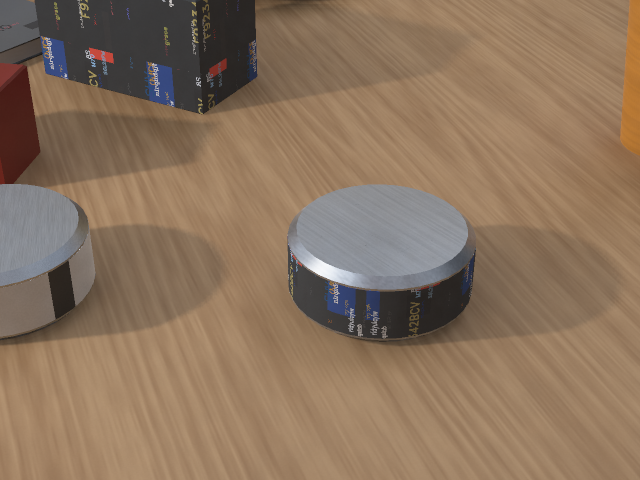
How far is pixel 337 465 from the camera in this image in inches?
15.71

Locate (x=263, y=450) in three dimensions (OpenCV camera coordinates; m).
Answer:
(-0.022, 0.081, 0.406)

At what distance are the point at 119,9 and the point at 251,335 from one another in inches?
10.51

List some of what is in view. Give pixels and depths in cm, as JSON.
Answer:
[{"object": "can", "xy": [381, 262], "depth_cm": 45.1}]

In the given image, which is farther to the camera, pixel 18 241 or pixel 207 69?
pixel 207 69

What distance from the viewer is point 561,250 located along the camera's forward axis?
20.57 inches

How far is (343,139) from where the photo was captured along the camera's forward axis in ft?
2.037

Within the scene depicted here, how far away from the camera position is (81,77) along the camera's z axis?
682 millimetres

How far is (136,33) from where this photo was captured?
641 mm

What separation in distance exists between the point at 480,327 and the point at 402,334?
0.128 feet

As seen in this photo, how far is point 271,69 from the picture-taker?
70.5cm

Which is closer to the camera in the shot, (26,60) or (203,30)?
(203,30)

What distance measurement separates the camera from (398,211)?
486 mm

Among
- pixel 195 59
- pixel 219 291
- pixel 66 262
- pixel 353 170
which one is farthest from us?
pixel 195 59

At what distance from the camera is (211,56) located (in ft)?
2.092

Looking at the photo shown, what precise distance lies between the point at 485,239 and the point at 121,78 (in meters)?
0.268

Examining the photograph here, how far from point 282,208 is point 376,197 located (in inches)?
2.95

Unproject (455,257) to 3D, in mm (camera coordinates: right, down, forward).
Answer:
(58, 8, 455)
